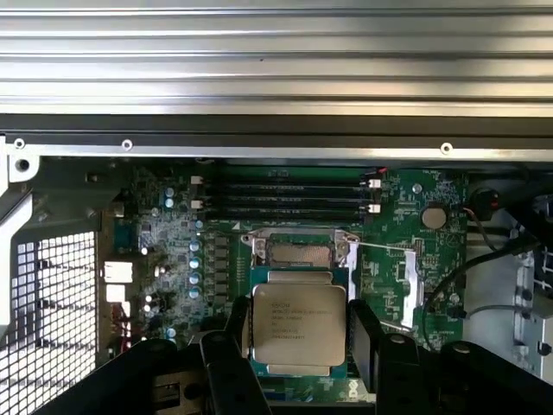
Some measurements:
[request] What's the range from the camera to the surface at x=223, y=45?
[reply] 31.9 centimetres
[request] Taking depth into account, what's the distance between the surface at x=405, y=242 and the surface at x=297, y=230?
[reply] 9.5 centimetres
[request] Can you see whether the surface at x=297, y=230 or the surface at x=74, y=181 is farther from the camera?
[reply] the surface at x=297, y=230
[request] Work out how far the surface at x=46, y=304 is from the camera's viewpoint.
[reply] 32.5 centimetres
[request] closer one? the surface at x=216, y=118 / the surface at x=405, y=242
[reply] the surface at x=216, y=118
